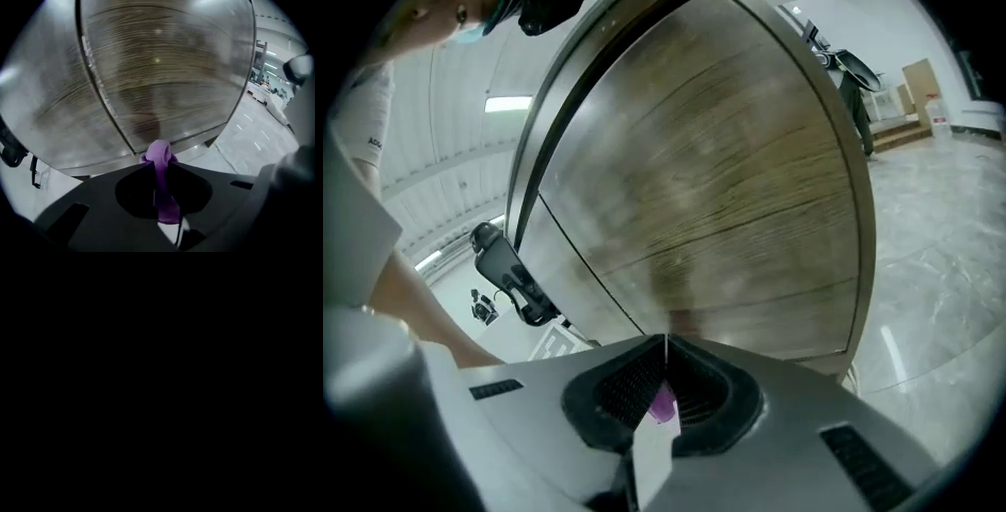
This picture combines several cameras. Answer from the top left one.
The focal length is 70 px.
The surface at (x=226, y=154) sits 18 in from the camera.
